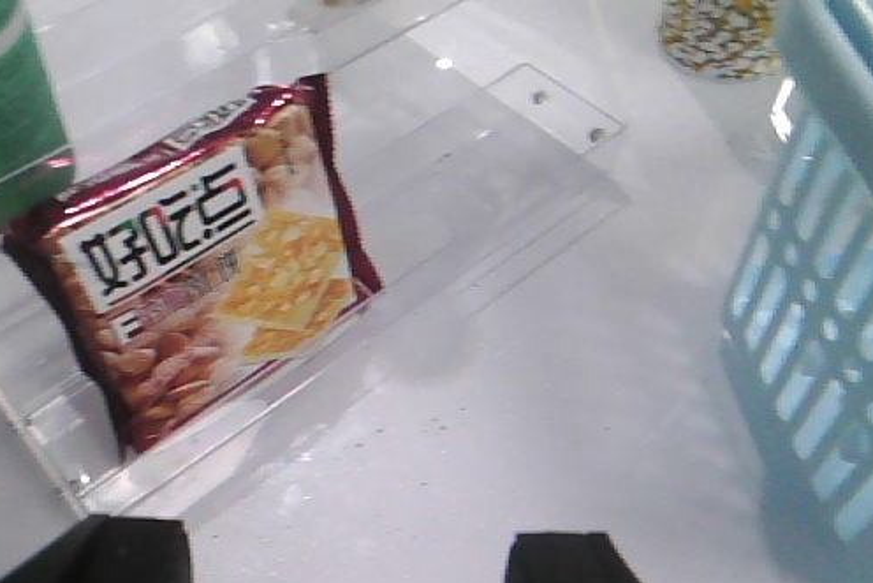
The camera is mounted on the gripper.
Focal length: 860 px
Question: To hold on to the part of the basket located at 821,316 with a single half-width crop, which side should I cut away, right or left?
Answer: left

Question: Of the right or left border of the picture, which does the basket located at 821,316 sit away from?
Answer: left

